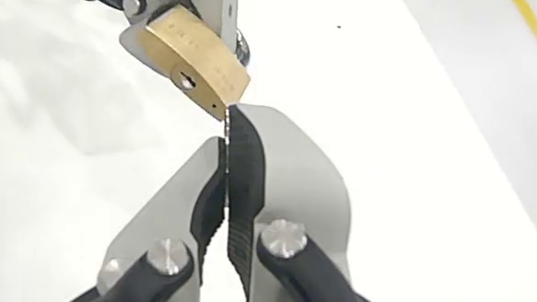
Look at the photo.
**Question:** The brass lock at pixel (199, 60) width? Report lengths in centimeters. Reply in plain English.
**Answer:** The brass lock at pixel (199, 60) is roughly 2.6 centimeters across.

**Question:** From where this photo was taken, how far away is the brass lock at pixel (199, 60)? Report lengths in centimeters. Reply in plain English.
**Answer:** The range from the camera to the brass lock at pixel (199, 60) is 17.7 centimeters.

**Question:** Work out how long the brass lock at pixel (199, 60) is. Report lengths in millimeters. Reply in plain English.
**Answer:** Taking its longest dimension, the brass lock at pixel (199, 60) measures about 49 millimeters.

